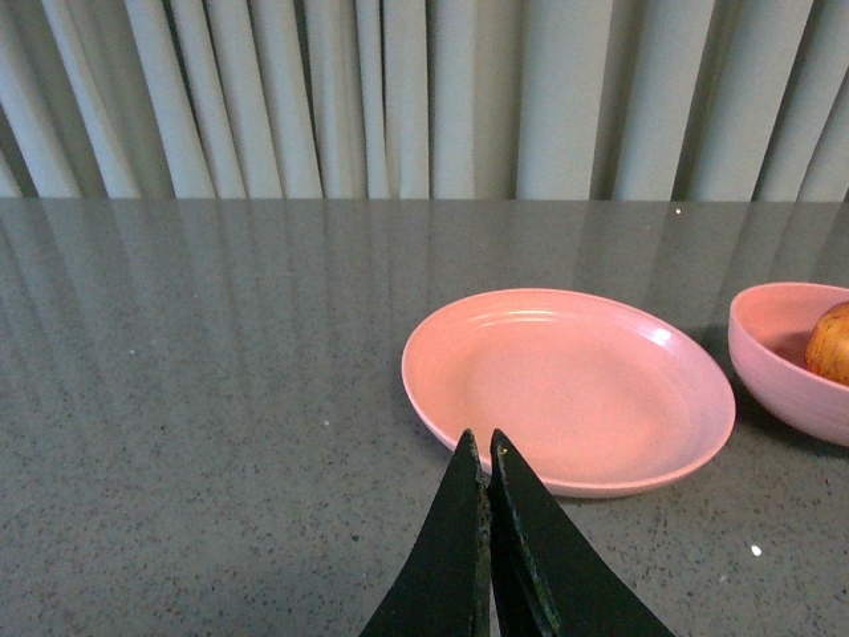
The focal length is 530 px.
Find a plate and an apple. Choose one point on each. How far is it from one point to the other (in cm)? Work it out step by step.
Plate: pixel (608, 398), depth ≈ 33.0 cm
Apple: pixel (827, 352), depth ≈ 30.5 cm
Offset in the image plane ≈ 12.3 cm
Depth offset = 33.0 − 30.5 = 2.5 cm
Distance = √(offset in the image plane² + depth offset²) = √(12.3² + 2.5²) = 12.6 cm
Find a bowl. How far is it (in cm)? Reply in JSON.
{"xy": [774, 317], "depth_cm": 35.9}
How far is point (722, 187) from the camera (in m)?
0.681
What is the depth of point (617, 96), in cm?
65.1
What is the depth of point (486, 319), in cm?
39.4
